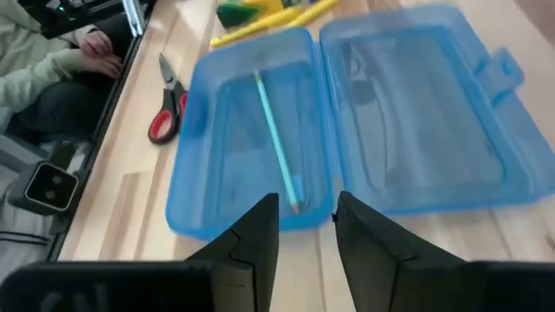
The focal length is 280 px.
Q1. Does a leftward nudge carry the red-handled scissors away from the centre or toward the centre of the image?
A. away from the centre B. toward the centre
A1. A

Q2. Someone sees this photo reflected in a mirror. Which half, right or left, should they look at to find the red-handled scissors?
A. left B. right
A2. B

